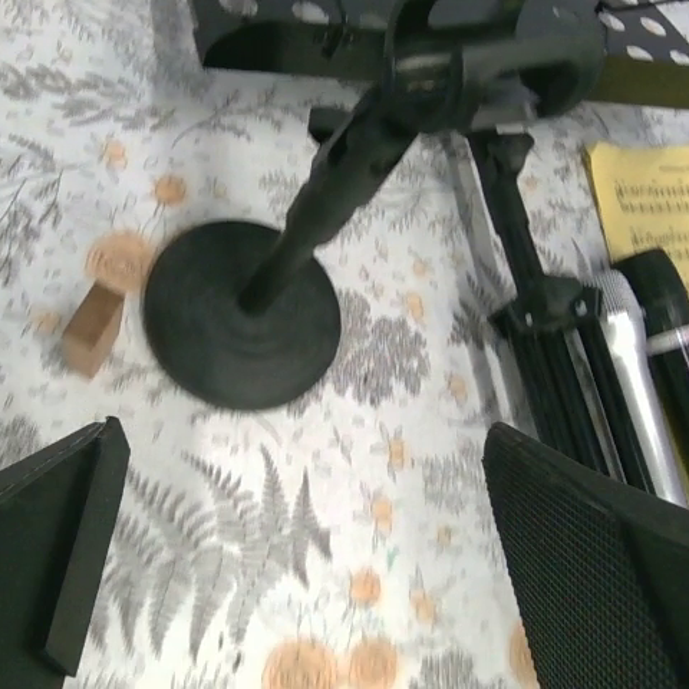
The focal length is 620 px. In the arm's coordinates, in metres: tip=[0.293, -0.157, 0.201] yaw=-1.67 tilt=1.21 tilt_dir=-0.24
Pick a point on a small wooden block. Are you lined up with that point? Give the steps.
Small wooden block: at (89, 338)
Spot straight below the gripper: (180, 491)
Error right in the image ≈ -0.052 m
Error up in the image ≈ 0.058 m
Image right, in the arm's axes = (cos(yaw), sin(yaw)) = (cos(-1.67), sin(-1.67)) = (-0.099, -0.995)
Image up, in the arm's axes = (-sin(yaw), cos(yaw)) = (0.995, -0.099)
Move = error right · image right + error up · image up = -0.052 · (-0.099, -0.995) + 0.058 · (0.995, -0.099) = (0.063, 0.046) m
Goal = tip + move = (0.293, -0.157) + (0.063, 0.046) = (0.356, -0.111) m
Length of the move = √(0.063² + 0.046²) = 0.078 m
Lined up (within 0.02 m)? 0.078 ≥ 0.02, so no
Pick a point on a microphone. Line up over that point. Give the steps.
Microphone: at (648, 269)
Spot straight below the gripper: (180, 491)
Error right in the image ≈ 0.299 m
Error up in the image ≈ 0.153 m
Image right, in the arm's axes = (cos(yaw), sin(yaw)) = (cos(-1.67), sin(-1.67)) = (-0.099, -0.995)
Image up, in the arm's axes = (-sin(yaw), cos(yaw)) = (0.995, -0.099)
Move = error right · image right + error up · image up = 0.299 · (-0.099, -0.995) + 0.153 · (0.995, -0.099) = (0.123, -0.313) m
Goal = tip + move = (0.293, -0.157) + (0.123, -0.313) = (0.416, -0.470) m
Length of the move = √(0.123² + (-0.313)²) = 0.336 m
Lined up before the move (within 0.02 m)? 0.336 ≥ 0.02, so no
